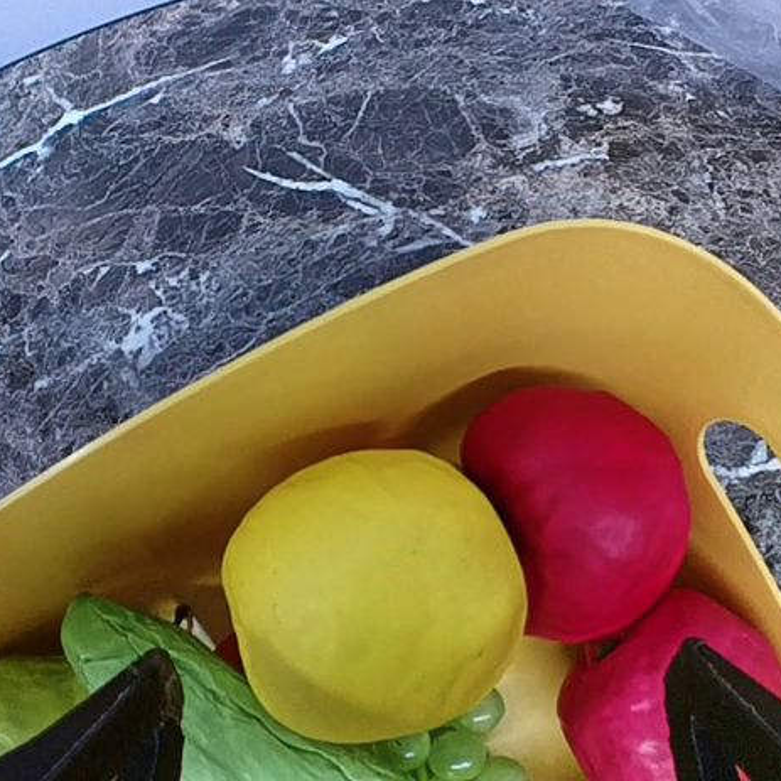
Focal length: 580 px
Reading the image from right to left, which do you come to first, the red tomato at (582, 478) or the yellow lemon? The red tomato.
To drag a cursor across this photo from the red tomato at (582, 478) to the yellow lemon, which way would you move the mouse, right or left? Left.
